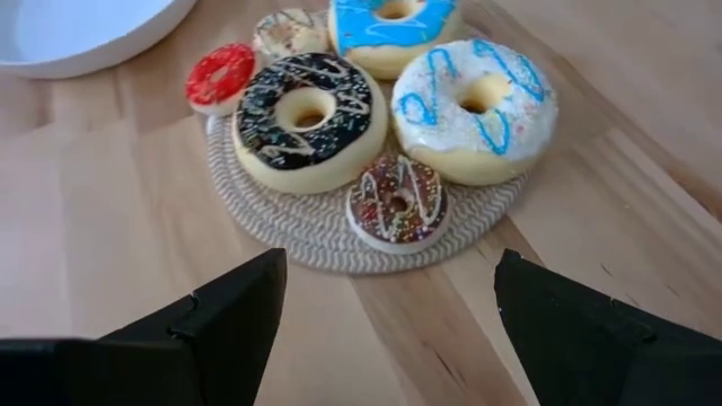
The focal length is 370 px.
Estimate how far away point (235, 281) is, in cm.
8.0
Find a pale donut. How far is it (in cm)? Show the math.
Position in the image: (288, 33)
Edges: (253, 43), (326, 24)
Apparent size = √((326 - 253)² + (43 - 24)²) = 75 px
True size ≈ 4.6 cm
Depth = focal length · true size / apparent size = 370 · 4.6 / 75 = 22.7 cm
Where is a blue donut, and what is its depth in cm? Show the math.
Position in the image: (389, 21)
Edges: (332, 39), (443, 39)
Apparent size = 443 - 332 = 111 px
True size ≈ 6.3 cm
Depth = focal length · true size / apparent size = 370 · 6.3 / 111 = 21.0 cm
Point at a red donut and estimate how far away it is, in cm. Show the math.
Position in the image: (220, 72)
Edges: (199, 111), (239, 42)
Apparent size = √((239 - 199)² + (111 - 42)²) = 80 px
True size ≈ 4.7 cm
Depth = focal length · true size / apparent size = 370 · 4.7 / 80 = 21.7 cm
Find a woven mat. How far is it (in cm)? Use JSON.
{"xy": [295, 239], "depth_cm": 18.2}
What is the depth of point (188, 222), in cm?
19.9
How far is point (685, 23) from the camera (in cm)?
24.0
